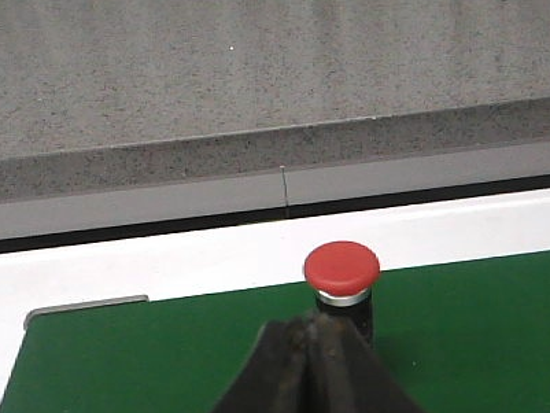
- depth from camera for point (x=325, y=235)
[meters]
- ~0.593 m
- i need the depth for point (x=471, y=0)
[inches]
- ~30.1 in
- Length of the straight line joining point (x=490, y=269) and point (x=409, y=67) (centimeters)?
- ~26.6 cm
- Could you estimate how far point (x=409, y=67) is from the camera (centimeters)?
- ~63.0 cm
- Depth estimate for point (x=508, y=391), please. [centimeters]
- ~34.8 cm
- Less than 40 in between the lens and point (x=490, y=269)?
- Yes
